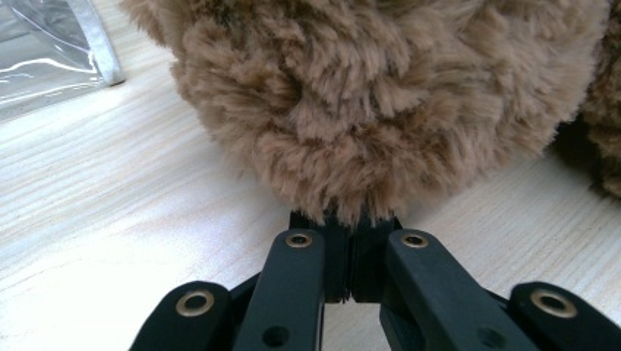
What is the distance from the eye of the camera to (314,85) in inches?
2.42

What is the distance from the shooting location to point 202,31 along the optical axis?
0.204ft

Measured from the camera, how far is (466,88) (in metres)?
0.063

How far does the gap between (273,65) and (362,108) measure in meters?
0.020

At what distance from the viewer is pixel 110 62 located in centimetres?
19.3

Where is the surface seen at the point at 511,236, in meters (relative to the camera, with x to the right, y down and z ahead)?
(0.081, 0.024, 0.126)

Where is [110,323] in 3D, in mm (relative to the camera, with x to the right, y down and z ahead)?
(-70, 52, 110)

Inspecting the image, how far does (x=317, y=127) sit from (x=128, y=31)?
0.248m

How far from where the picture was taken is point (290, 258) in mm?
66

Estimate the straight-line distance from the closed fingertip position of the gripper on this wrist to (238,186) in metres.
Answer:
0.054

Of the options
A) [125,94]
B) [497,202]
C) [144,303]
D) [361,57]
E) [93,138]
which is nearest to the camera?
[361,57]

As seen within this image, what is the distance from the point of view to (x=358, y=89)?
0.062 metres

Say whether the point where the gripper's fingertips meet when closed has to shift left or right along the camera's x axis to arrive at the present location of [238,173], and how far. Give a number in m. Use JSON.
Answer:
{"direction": "left", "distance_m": 0.044}

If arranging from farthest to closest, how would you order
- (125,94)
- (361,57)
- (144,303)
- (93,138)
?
(125,94), (93,138), (144,303), (361,57)

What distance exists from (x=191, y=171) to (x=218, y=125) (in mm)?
89

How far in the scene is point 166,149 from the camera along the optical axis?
0.162m

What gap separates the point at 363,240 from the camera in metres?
0.078

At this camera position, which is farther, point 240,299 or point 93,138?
point 93,138

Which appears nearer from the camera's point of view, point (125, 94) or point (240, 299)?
point (240, 299)

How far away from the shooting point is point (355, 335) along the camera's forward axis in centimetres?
10.6

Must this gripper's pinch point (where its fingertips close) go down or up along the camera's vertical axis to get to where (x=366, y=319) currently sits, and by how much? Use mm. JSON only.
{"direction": "down", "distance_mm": 42}

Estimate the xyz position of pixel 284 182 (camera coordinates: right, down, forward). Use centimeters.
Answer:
(-0.6, 0.1, 7.0)

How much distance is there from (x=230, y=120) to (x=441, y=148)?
0.151 ft

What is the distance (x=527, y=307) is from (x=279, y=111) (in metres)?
0.057

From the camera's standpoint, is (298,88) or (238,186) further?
(238,186)

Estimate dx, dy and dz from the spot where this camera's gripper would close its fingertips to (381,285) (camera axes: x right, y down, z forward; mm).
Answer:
(8, 20, -35)

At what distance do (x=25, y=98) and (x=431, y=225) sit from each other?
9.50 inches
